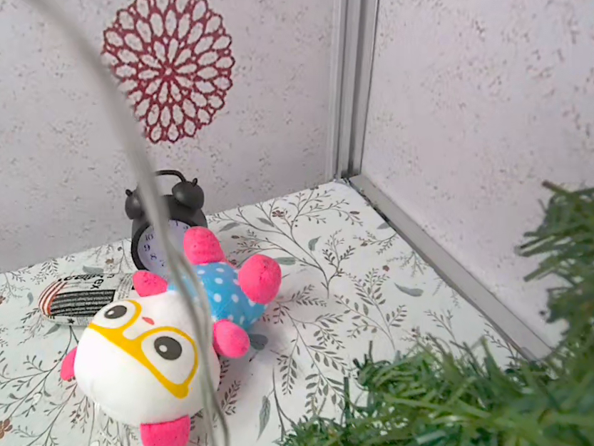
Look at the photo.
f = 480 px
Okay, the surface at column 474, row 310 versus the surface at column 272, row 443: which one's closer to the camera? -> The nearer one is the surface at column 272, row 443.
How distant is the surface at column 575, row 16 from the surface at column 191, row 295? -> About 35.2 cm apart.
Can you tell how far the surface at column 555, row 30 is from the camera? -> The depth is 44.3 cm.
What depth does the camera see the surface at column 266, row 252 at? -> I'd estimate 57.7 cm.
